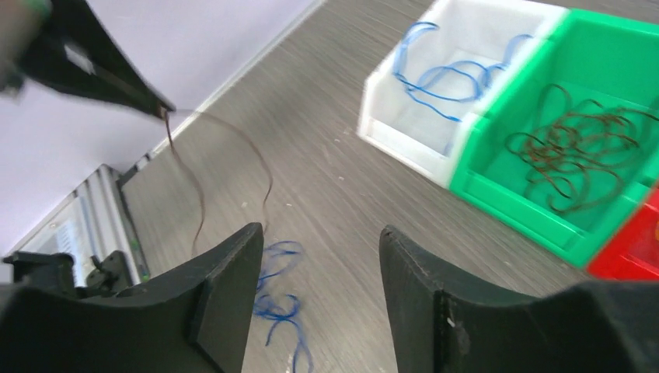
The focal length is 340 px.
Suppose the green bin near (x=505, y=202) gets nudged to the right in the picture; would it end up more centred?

no

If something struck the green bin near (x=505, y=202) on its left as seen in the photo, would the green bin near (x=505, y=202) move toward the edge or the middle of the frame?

the edge

